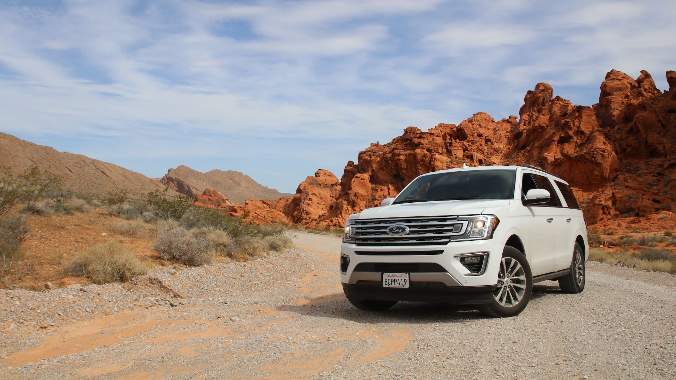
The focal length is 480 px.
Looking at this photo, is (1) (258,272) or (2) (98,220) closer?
(1) (258,272)

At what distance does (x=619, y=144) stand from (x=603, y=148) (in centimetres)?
290

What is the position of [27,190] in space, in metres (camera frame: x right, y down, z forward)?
(-8.62, 0.00, 13.39)

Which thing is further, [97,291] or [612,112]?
[612,112]

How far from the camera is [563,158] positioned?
140 ft

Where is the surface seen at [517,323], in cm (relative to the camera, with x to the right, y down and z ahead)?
(212, 158, 568)

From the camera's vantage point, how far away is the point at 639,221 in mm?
30344

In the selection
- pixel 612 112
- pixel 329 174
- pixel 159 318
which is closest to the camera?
pixel 159 318

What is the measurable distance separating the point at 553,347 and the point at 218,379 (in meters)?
3.18

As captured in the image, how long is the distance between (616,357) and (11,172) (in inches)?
674

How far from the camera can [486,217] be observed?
5.86 meters

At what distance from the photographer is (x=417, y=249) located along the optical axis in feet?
19.1

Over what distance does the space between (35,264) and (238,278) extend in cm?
385

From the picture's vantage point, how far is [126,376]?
4191 millimetres

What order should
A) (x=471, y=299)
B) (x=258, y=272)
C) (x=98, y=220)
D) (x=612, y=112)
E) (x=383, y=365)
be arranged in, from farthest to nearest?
(x=612, y=112) → (x=98, y=220) → (x=258, y=272) → (x=471, y=299) → (x=383, y=365)

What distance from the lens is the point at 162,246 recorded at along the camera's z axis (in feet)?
35.7

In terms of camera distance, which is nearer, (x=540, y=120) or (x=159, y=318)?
(x=159, y=318)

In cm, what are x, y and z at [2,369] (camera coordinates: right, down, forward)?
(-327, 175, 469)

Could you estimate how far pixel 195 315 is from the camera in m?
7.26

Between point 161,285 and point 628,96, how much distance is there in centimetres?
5011

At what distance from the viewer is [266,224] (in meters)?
19.4

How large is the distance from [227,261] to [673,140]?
41605 mm

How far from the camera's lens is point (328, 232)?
45750 mm
